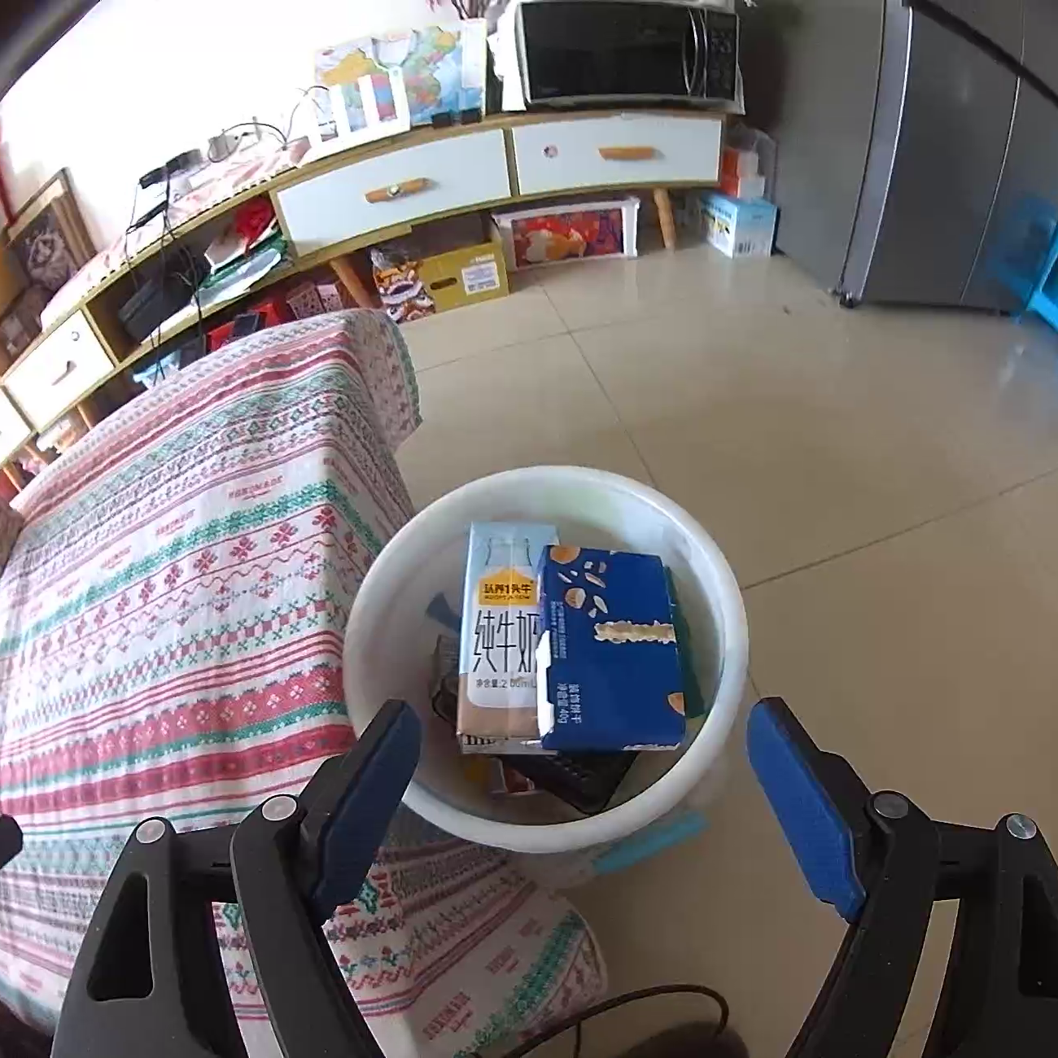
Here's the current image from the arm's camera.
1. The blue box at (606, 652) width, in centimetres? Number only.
6.0
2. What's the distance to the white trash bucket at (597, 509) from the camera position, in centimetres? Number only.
26.9
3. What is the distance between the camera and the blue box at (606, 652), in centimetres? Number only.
20.5
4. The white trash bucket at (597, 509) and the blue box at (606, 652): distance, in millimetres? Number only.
92
